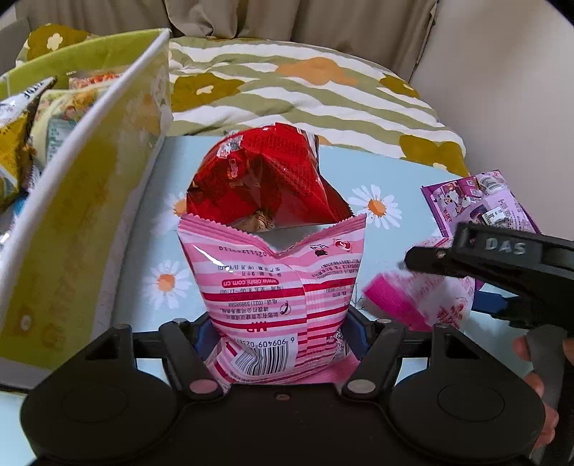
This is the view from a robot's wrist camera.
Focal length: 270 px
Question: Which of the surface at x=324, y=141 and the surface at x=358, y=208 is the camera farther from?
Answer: the surface at x=324, y=141

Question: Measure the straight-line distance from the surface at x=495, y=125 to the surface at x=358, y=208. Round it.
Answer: about 88 centimetres

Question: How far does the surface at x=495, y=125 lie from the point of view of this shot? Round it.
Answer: about 65 centimetres

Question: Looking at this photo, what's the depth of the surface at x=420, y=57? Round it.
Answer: about 97 centimetres

